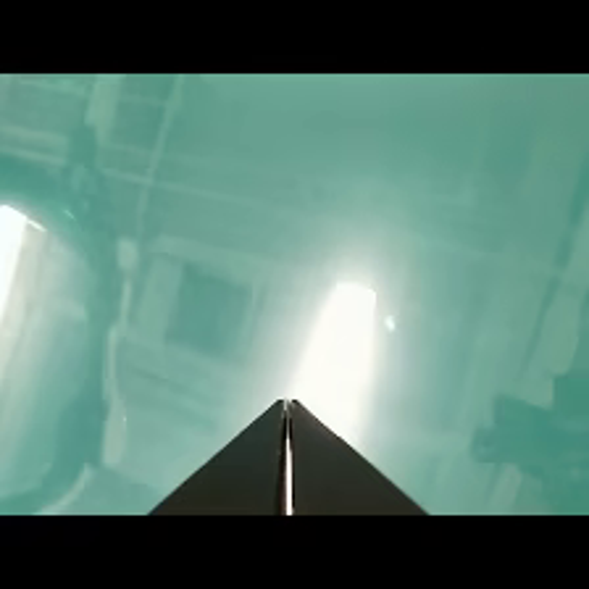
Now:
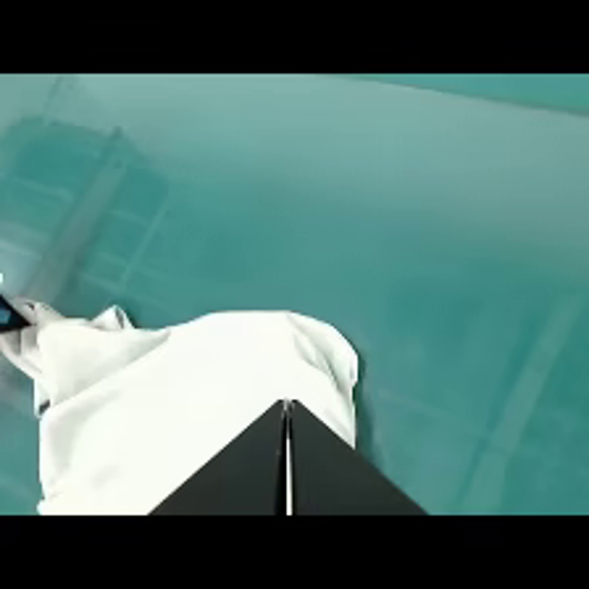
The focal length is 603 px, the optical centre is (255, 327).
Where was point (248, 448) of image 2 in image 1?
on the gripper
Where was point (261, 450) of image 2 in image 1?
on the gripper
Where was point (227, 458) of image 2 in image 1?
on the gripper
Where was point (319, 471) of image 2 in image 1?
on the gripper
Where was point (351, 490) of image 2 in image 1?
on the gripper
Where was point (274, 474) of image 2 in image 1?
on the gripper
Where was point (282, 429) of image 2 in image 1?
on the gripper
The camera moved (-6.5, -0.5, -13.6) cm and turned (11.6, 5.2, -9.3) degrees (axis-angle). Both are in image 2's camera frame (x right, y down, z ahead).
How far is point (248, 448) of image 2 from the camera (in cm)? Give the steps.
Match in image 1: it moves with the camera, so can't triangulate
Depth ≈ 13.3 cm
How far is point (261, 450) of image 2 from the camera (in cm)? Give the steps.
Match in image 1: it moves with the camera, so can't triangulate
Depth ≈ 13.2 cm
